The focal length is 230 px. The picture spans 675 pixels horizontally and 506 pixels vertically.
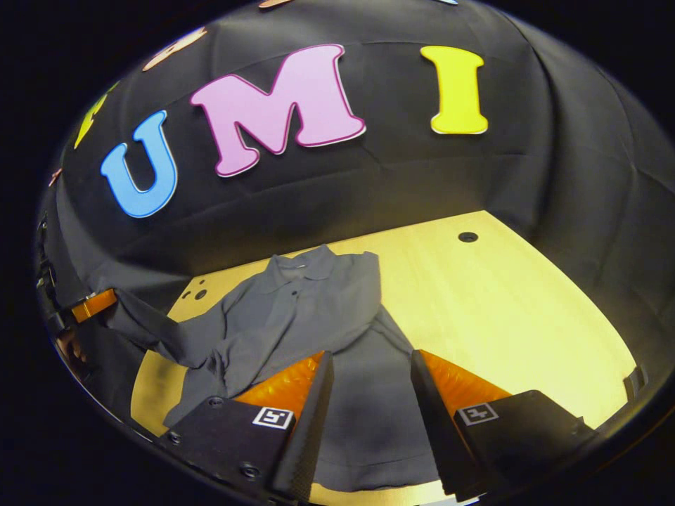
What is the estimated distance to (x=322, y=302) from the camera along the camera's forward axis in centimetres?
43.9

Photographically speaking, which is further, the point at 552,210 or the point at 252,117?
the point at 552,210

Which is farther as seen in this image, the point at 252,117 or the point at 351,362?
the point at 252,117

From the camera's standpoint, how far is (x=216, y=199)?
0.518 meters

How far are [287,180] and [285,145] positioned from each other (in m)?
0.099

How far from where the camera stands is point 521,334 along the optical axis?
0.225 metres

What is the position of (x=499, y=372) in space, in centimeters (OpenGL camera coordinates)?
(20.3, -17.5, -19.5)

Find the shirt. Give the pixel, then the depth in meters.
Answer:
(306,302), 0.460 meters

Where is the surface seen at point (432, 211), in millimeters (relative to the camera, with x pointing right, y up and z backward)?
(271, 137, -599)

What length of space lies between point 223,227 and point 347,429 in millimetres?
610

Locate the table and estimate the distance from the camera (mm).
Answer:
(510, 302), 284 mm

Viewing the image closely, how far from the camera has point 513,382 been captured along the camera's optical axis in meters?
0.171

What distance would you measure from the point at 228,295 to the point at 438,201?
2.173 feet

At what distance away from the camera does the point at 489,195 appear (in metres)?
0.552

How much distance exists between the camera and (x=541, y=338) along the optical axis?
19.9cm

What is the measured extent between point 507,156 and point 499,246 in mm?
322

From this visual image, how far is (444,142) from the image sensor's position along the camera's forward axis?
0.444 m

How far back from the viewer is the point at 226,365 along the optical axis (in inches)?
13.23

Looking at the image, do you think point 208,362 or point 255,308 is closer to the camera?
point 208,362
